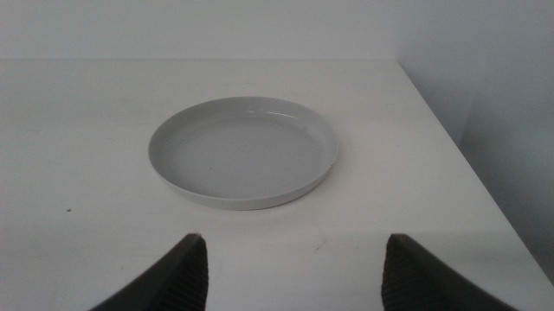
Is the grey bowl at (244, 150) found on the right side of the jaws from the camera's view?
No.
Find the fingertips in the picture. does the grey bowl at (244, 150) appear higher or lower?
Higher.
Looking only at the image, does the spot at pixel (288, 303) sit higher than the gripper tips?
No.
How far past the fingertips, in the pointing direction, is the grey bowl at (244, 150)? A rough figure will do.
~11 inches.
